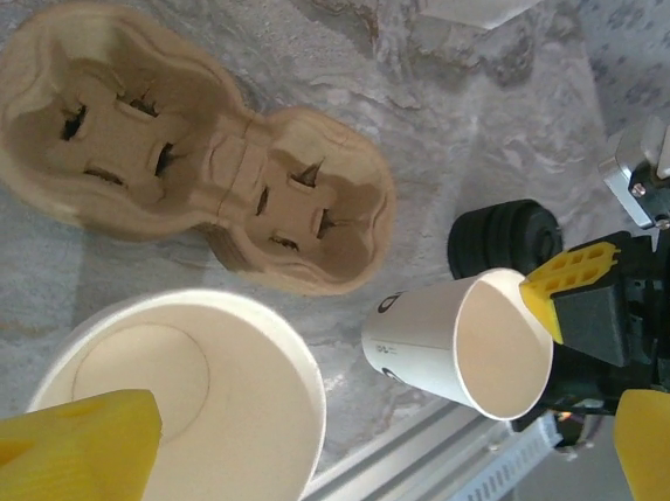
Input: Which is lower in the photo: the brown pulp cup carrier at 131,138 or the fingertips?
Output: In the photo, the fingertips appear lower than the brown pulp cup carrier at 131,138.
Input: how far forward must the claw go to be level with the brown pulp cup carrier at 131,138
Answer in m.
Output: The approach-axis offset between the TCP and the brown pulp cup carrier at 131,138 is 0.188 m.
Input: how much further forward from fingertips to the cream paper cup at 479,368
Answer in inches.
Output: The remaining forward travel before the fingers are even with the cream paper cup at 479,368 is 6.8 in.
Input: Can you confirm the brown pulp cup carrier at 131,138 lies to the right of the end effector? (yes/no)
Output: no
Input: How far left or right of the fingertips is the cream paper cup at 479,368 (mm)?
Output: The horizontal offset in the image from the tool tip to the cream paper cup at 479,368 is 63 mm to the right.
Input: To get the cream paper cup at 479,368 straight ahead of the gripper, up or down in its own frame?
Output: For pointing at the cream paper cup at 479,368, the required vertical shift in the gripper frame is down.
